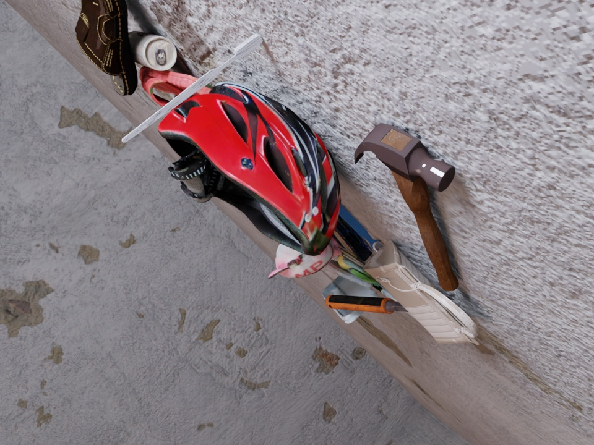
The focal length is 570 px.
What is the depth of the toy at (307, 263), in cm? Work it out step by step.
Edge pixels: (275, 261), (340, 254)
Physical size across the view ≈ 13.0 cm
Size in the image = √((340 − 275)² + (261 − 254)²) = 65 px
Depth = focal length × physical size / size in the image = 570 × 13.0 / 65 = 114.0 cm
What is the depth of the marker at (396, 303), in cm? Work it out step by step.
Edge pixels: (382, 289), (411, 316)
Physical size across the view ≈ 8.4 cm
Size in the image = √((411 − 382)² + (316 − 289)²) = 40 px
Depth = focal length × physical size / size in the image = 570 × 8.4 / 40 = 119.7 cm
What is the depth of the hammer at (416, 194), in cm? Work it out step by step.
Edge pixels: (361, 142), (458, 285)
Physical size across the view ≈ 19.7 cm
Size in the image = √((458 − 361)² + (285 − 142)²) = 173 px
Depth = focal length × physical size / size in the image = 570 × 19.7 / 173 = 64.9 cm
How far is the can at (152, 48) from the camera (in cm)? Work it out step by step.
Edge pixels: (132, 50), (176, 51)
Physical size across the view ≈ 7.4 cm
Size in the image = √((176 − 132)² + (51 − 50)²) = 44 px
Depth = focal length × physical size / size in the image = 570 × 7.4 / 44 = 95.9 cm
